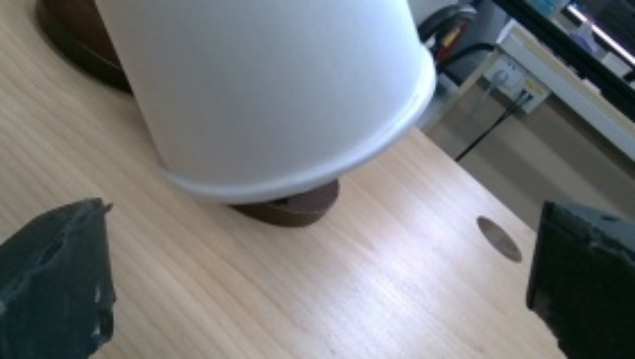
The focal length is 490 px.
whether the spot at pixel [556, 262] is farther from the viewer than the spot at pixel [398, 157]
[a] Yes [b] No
b
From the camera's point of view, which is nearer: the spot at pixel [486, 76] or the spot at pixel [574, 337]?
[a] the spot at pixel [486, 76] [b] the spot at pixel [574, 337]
b
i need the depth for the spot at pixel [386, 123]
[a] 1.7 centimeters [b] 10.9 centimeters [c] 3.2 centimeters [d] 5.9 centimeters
b
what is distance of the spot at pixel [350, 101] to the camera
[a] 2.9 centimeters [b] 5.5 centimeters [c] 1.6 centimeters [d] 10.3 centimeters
d
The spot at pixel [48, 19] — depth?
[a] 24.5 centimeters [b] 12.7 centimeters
a
